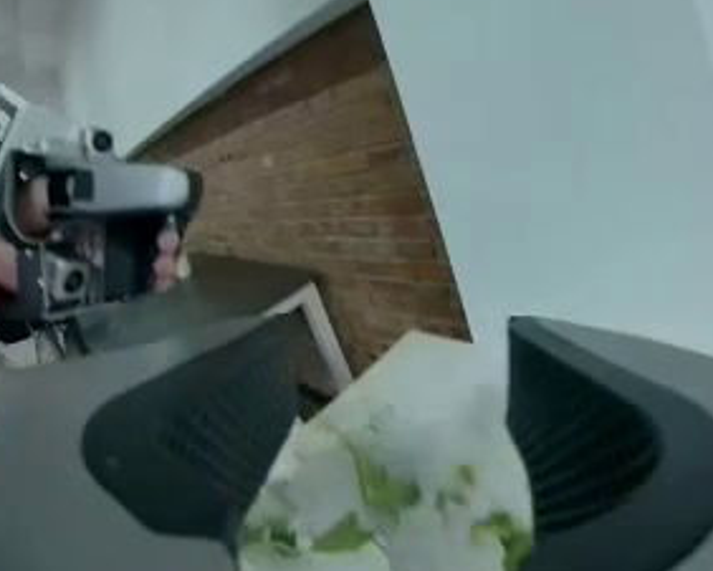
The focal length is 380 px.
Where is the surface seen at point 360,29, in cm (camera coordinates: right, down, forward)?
(-0.2, -55.0, 70.2)

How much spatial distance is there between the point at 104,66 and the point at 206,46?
1488 mm

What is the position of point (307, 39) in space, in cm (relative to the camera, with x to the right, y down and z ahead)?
(-14.1, -60.8, 82.6)

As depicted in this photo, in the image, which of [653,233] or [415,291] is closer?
[653,233]

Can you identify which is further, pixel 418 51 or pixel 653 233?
pixel 418 51

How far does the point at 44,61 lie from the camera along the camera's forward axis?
3403 millimetres

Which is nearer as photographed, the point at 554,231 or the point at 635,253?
the point at 635,253

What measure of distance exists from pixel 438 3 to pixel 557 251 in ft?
1.212

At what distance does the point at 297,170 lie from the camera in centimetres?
114.3

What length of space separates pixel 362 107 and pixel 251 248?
98.2 cm

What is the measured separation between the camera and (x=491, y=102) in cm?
42.1

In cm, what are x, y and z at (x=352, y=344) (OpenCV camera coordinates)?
(-1.4, 21.0, 142.7)

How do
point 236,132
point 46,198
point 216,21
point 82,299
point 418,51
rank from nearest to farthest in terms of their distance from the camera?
point 46,198, point 82,299, point 418,51, point 216,21, point 236,132

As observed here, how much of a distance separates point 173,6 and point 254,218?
839mm

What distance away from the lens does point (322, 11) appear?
2.017ft

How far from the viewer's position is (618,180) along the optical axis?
367 mm

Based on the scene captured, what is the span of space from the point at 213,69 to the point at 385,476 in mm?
1060

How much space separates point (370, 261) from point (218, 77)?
69.2cm

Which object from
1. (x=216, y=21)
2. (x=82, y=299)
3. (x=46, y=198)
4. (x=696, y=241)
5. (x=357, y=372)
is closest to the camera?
(x=46, y=198)

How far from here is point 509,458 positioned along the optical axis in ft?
1.579

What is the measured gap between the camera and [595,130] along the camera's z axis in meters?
0.352

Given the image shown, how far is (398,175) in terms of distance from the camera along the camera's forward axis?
0.864 m

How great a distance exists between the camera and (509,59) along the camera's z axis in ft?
1.220
